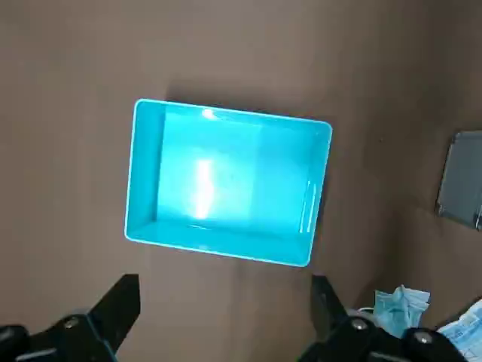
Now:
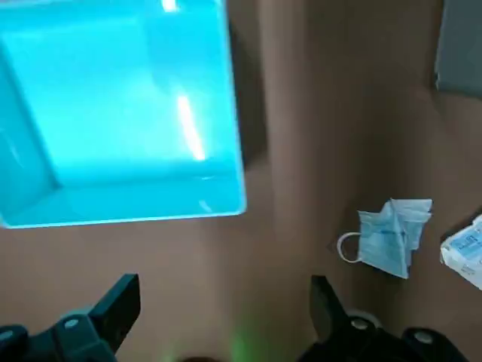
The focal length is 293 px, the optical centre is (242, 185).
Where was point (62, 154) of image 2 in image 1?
[168, 197]
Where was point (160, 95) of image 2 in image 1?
[257, 174]
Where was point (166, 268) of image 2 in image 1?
[212, 307]
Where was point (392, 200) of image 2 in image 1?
[402, 286]
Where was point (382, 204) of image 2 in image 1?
[394, 288]
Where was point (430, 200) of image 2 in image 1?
[428, 294]
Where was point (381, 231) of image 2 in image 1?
[392, 309]
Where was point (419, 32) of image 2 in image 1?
[430, 177]
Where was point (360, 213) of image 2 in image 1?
[376, 292]
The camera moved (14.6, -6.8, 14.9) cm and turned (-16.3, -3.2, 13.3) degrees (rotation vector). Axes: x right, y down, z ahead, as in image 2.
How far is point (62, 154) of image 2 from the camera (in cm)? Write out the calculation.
In image 1: (168, 197)
Lens distortion: small
Corrected for the turn = (168, 197) rotated by (16.3, 3.2, -13.3) degrees = (179, 129)
Parallax in x = 179 - 62 = 117 px
Pixels from centre = 179 - 242 = -63 px
Depth = (focal length × move right - pixels from centre × move ahead) / parallax = (293 × 14.6 - (-63) × 14.9) / 117 = (4277.8 - (-938.7)) / 117 = 5216.5 / 117 = 44.6 cm
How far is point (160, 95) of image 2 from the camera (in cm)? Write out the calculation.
In image 1: (257, 174)
Lens distortion: small
Corrected for the turn = (257, 174) rotated by (16.3, 3.2, -13.3) degrees = (262, 82)
Parallax in x = 262 - 160 = 102 px
Pixels from centre = 262 - 242 = 20 px
Depth = (focal length × move right - pixels from centre × move ahead) / parallax = (293 × 14.6 - 20 × 14.9) / 102 = (4277.8 - 298) / 102 = 3979.8 / 102 = 39.0 cm
